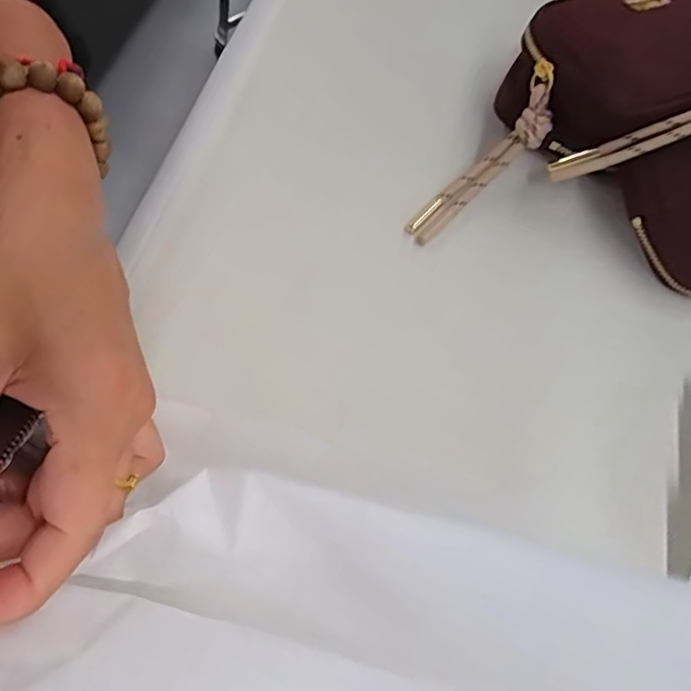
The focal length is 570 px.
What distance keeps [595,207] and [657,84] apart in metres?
0.059

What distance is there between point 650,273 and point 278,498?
8.62 inches

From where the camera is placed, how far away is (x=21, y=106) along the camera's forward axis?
0.175m

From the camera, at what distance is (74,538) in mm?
146

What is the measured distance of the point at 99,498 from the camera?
0.491 ft

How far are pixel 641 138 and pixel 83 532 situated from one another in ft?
0.953

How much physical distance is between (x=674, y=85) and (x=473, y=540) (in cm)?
23.9

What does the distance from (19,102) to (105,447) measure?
0.121 meters

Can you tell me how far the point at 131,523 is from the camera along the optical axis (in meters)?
0.172

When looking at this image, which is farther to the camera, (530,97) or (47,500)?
(530,97)

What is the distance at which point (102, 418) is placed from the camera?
147mm

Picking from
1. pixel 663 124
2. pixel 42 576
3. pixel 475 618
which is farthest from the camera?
pixel 663 124

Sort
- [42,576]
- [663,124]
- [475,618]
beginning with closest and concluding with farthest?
[42,576] → [475,618] → [663,124]

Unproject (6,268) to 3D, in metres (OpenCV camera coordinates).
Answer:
(-0.097, -0.022, 0.150)

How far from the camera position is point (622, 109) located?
0.285 m

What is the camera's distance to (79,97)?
0.633 ft

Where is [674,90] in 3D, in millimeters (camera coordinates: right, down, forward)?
(148, -118, 283)

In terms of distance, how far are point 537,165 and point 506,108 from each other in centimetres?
3.5

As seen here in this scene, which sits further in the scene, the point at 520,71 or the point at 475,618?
the point at 520,71

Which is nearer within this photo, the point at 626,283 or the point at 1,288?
the point at 1,288

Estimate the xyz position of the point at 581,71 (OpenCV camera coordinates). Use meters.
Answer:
(0.108, -0.128, 0.281)

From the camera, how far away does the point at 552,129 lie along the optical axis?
0.302m

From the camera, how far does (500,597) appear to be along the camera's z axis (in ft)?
0.535
